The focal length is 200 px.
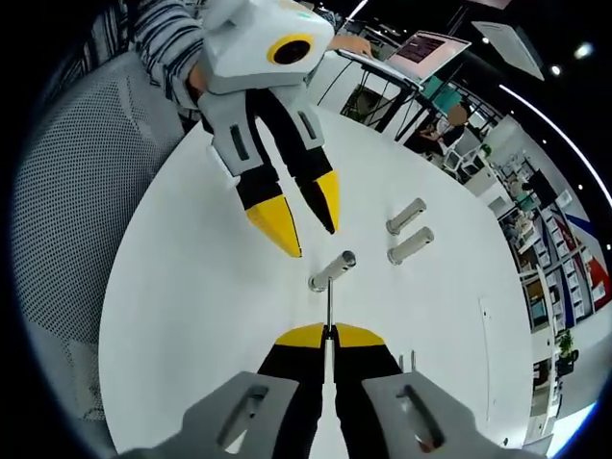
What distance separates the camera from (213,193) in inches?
8.20

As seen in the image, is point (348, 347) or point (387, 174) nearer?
point (348, 347)

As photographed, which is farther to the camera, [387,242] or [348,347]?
[387,242]

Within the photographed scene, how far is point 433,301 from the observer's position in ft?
0.78

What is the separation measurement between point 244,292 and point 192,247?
6.5 cm

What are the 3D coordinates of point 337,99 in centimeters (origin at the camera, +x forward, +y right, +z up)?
(159.0, 27.1, 120.9)

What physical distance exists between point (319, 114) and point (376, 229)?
30.8 centimetres

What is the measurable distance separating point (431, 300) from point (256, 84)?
32.1 cm

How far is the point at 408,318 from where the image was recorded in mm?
210

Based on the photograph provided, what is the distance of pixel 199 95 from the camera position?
0.416 ft

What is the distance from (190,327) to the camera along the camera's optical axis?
13.3 cm

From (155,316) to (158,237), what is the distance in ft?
0.25

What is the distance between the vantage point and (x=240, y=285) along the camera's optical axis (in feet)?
0.56

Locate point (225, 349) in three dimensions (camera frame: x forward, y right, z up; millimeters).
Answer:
(135, -67, -97)

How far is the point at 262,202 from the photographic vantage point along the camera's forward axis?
12.4cm

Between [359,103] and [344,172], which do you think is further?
[359,103]

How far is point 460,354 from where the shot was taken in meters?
0.20

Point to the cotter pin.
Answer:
(329,307)
